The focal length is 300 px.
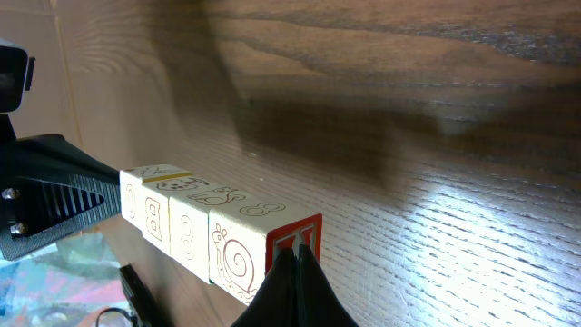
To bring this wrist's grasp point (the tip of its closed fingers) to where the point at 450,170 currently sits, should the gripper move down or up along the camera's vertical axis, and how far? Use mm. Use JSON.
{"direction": "up", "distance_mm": 32}

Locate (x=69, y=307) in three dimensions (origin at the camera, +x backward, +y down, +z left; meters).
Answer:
(-0.887, 0.441, 0.664)

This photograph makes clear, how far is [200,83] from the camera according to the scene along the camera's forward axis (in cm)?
23.7

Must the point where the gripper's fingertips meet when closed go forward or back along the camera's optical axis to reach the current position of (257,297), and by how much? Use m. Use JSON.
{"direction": "back", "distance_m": 0.032}

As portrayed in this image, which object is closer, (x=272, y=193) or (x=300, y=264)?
(x=300, y=264)

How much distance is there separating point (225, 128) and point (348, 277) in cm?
13.3

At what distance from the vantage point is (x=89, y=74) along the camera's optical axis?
558mm

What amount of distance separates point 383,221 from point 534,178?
0.191 feet

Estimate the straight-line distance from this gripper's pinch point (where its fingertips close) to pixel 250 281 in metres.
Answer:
0.013

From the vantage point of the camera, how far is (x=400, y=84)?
116 mm

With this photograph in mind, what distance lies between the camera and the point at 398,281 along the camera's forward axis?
5.24 inches

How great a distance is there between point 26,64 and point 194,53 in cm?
10.6

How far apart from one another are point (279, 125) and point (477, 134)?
0.340 feet

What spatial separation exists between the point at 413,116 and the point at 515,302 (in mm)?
73

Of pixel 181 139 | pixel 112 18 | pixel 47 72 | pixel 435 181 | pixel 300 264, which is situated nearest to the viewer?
pixel 300 264

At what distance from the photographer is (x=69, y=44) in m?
0.660

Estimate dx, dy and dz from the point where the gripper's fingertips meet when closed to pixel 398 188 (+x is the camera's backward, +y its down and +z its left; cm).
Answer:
(-3.0, -2.4, -4.7)

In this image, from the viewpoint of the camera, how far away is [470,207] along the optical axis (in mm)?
105

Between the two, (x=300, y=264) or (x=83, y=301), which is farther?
(x=83, y=301)

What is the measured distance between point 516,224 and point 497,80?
0.156ft

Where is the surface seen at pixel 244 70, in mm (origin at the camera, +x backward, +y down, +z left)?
(-190, -59, 28)

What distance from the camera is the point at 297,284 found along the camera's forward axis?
0.069 metres

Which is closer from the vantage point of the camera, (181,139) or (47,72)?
(181,139)

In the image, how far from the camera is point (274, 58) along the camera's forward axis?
167 millimetres

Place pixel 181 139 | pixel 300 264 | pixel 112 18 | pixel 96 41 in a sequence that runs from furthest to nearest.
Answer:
pixel 96 41 > pixel 112 18 > pixel 181 139 > pixel 300 264

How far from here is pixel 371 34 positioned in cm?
12.1

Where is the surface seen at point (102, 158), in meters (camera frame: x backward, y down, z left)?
(-0.614, -0.008, 0.390)
